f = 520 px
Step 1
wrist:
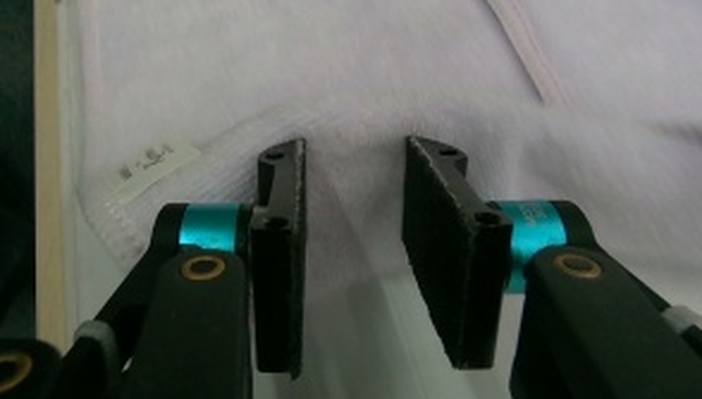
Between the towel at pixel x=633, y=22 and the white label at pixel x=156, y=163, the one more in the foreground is the white label.
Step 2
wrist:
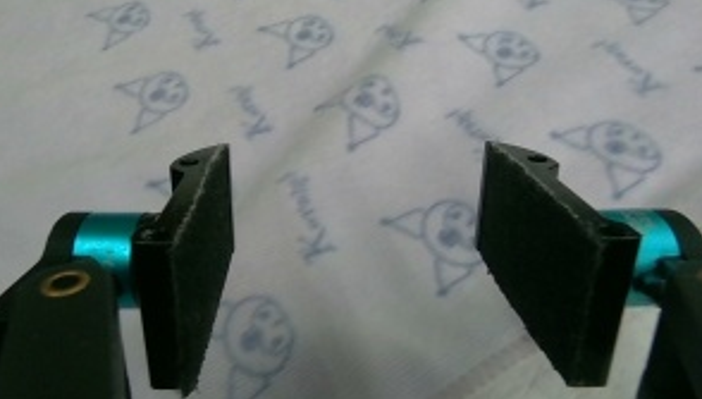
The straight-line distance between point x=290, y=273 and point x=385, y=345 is 3.3 centimeters.
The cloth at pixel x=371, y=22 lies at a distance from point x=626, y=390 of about 15.3 centimeters.
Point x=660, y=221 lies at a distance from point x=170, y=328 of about 7.3 centimeters.
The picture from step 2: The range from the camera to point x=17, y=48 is 21.2 centimeters.
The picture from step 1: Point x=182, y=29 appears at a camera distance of 15.0 centimeters.
